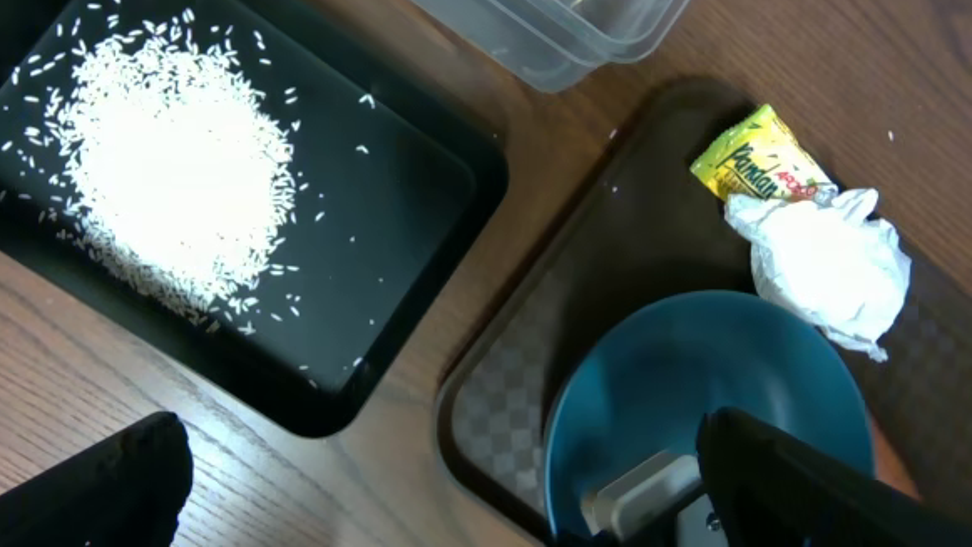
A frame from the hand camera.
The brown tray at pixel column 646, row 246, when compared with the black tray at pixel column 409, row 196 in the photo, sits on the right.
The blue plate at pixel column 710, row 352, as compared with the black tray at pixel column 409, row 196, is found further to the right in the image.
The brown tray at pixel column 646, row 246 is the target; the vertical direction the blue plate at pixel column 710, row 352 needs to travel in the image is up.
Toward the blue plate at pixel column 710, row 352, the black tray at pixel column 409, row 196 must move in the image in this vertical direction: down.
